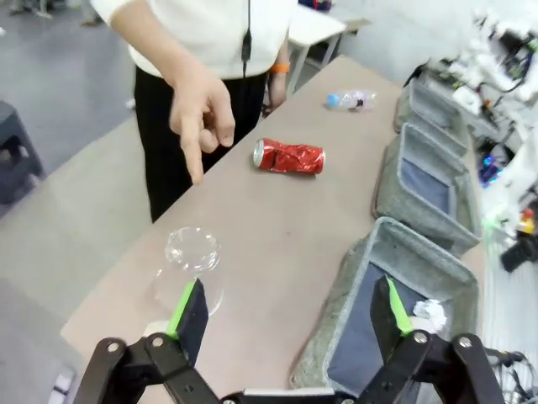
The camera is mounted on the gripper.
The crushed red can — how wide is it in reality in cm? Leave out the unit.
4.9
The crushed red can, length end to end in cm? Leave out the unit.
12.8
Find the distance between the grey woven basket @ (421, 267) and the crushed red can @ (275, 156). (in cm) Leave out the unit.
31.9
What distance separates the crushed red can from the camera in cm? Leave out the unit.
52.8
